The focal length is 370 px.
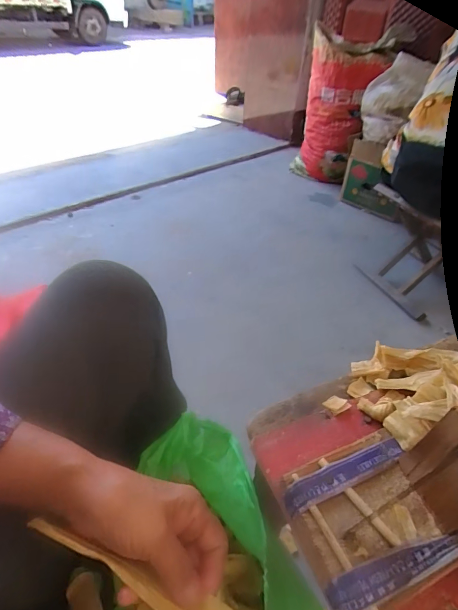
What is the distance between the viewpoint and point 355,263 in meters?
1.258

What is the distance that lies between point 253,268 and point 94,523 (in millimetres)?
1021

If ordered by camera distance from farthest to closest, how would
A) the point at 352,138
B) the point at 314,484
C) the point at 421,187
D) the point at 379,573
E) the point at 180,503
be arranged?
1. the point at 352,138
2. the point at 421,187
3. the point at 180,503
4. the point at 314,484
5. the point at 379,573

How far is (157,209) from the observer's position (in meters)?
1.579

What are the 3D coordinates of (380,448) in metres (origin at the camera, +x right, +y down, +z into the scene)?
(0.110, 0.104, 0.267)

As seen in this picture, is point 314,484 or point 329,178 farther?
point 329,178

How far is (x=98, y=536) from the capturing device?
0.841 ft

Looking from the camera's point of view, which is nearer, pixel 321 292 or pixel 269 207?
pixel 321 292

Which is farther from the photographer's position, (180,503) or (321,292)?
(321,292)

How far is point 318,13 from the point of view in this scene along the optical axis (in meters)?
1.814

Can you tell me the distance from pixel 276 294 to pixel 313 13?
60.75 inches

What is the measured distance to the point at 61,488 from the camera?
260 millimetres

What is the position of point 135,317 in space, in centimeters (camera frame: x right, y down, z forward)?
(-10.5, 1.4, 41.4)

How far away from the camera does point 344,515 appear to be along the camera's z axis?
23.5cm

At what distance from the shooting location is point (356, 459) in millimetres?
258

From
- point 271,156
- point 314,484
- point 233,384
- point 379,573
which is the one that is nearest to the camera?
point 379,573

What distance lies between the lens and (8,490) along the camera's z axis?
0.261 meters

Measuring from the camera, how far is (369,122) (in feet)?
4.837

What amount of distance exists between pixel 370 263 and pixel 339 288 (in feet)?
0.572

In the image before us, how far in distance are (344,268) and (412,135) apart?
17.05 inches

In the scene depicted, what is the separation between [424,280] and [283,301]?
430 mm

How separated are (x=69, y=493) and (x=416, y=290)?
43.56 inches

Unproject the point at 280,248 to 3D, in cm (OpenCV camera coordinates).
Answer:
(18.7, -20.3, 132.4)
